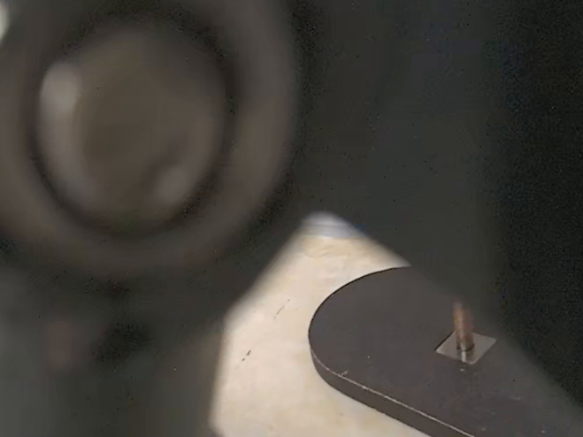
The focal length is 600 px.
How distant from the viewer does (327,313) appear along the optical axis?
0.48 metres

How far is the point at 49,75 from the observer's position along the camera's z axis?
0.04 m

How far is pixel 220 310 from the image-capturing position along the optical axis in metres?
0.05

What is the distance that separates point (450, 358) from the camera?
0.42m
